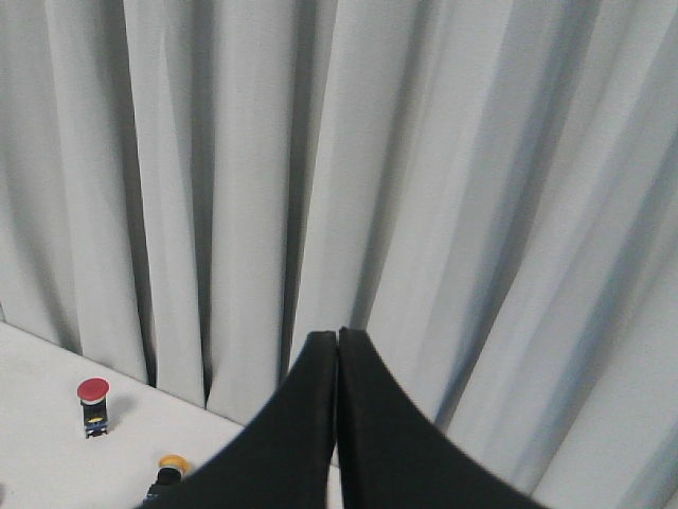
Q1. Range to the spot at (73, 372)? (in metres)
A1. 0.813m

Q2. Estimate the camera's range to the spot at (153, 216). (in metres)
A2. 0.621m

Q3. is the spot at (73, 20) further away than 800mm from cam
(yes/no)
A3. No

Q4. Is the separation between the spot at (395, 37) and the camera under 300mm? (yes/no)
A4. No

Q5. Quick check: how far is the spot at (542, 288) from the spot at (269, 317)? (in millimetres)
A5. 322mm

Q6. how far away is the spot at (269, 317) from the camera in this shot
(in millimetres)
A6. 647mm

